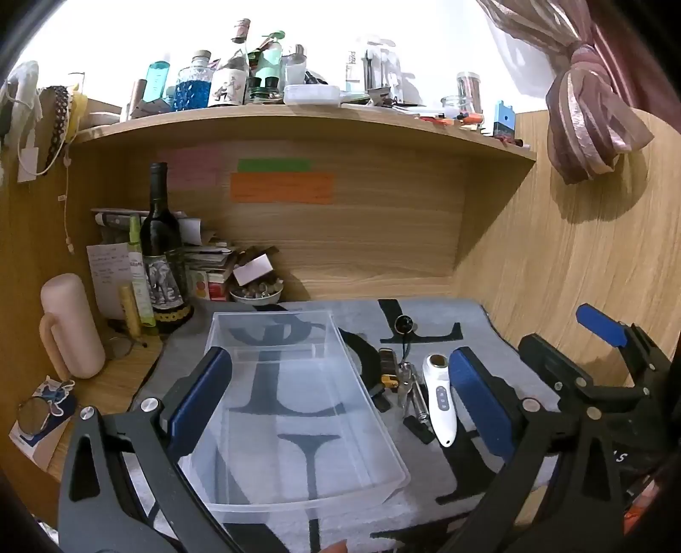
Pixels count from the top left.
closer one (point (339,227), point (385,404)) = point (385,404)
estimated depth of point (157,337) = 378 millimetres
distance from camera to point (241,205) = 492 millimetres
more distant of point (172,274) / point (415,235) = point (415,235)
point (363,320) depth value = 486 millimetres
